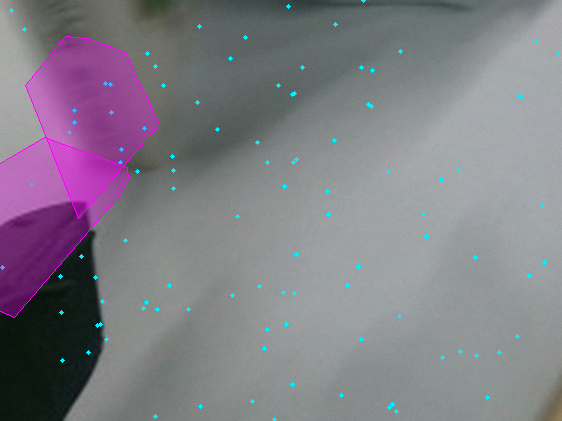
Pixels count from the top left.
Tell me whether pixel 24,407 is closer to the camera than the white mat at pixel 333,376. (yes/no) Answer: yes
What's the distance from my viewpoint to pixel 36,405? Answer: 3.1 inches
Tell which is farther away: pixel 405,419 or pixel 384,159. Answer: pixel 384,159
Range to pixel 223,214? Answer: 5.4 inches
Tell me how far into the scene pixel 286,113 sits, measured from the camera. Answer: 5.9 inches
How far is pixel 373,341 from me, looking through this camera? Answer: 4.8 inches
